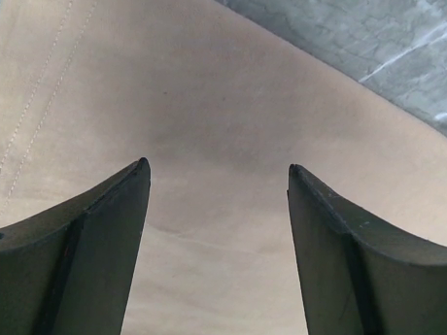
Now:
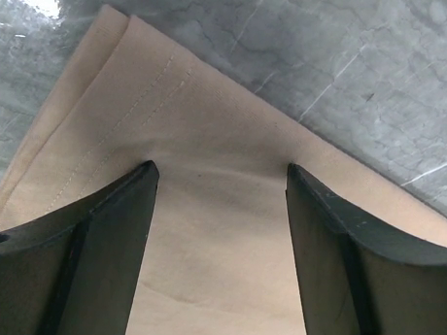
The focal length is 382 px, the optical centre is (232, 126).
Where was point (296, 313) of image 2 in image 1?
[283, 243]
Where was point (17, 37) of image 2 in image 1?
out of view
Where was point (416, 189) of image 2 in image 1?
[381, 85]
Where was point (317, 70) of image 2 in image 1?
out of view
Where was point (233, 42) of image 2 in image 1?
out of view
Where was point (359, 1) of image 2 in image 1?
out of view
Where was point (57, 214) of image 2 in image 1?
on the gripper
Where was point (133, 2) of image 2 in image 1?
out of view
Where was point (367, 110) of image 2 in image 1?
out of view
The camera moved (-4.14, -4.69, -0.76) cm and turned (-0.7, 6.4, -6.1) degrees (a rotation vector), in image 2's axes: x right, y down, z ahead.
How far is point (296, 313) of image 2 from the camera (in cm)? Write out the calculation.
Same point in image 1: (283, 243)
Lens distortion: small
With the camera's turn undone = (283, 243) rotated by (0.7, -6.4, 6.1) degrees = (228, 240)
Shift in y = 240 - 313 = -73 px
Pixels from centre = 240 - 126 = 114 px
Depth = (focal length × move down - pixels from centre × move ahead) / shift = (382 × (-4.69) - 114 × (-0.76)) / (-73) = (-1791.58 - (-86.64)) / (-73) = -1704.94 / (-73) = 23.4 cm
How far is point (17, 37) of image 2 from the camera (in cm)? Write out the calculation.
Same point in image 1: out of view, so can't triangulate
Depth by eye ≈ 11.6 cm
